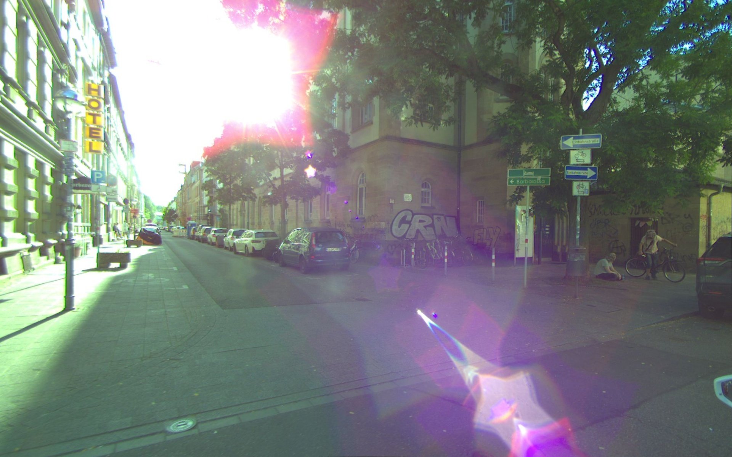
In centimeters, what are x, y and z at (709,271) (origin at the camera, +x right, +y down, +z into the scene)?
(610, 70, 672)

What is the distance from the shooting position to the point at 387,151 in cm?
1573

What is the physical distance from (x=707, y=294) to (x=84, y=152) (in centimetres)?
2847

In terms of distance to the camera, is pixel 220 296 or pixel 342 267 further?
pixel 342 267

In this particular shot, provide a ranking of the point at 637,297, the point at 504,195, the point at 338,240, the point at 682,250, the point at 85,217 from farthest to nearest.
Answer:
the point at 85,217 > the point at 682,250 > the point at 338,240 > the point at 504,195 > the point at 637,297

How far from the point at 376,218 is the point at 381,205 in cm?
67

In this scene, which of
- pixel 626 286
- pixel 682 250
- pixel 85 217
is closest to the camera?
pixel 626 286

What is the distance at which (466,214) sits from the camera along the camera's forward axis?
17111mm

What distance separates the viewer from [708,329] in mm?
6102

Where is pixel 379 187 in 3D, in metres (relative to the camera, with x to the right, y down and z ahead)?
(0.44, -1.78, 15.98)

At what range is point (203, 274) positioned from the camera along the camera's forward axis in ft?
35.6

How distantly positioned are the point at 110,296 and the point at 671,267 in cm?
1539

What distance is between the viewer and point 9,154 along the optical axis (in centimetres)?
999

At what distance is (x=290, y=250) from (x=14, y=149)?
8.76m

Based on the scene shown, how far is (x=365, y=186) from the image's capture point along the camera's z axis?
55.6 feet

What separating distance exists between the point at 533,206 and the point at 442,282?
11.8 feet

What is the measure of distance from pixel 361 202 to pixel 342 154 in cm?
279

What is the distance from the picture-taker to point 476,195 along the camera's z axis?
16.8m

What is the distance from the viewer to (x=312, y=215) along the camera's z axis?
22902 mm

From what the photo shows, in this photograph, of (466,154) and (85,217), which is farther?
(85,217)

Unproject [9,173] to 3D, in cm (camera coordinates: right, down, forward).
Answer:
(-1066, -165, 1113)

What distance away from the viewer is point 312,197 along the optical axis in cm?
2281

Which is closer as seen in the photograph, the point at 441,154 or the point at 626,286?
the point at 626,286
